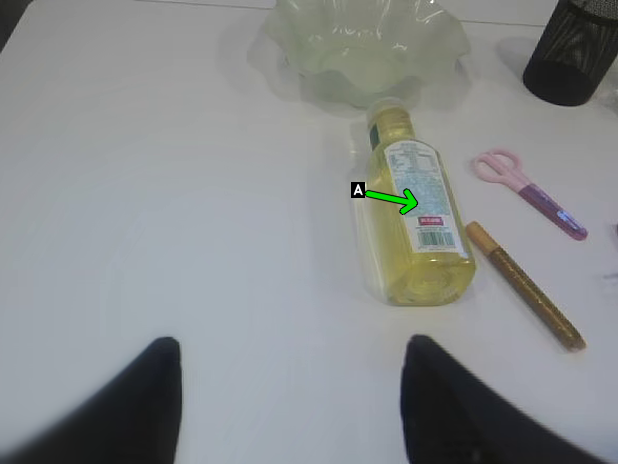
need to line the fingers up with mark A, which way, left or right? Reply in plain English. For mark A, it's right.
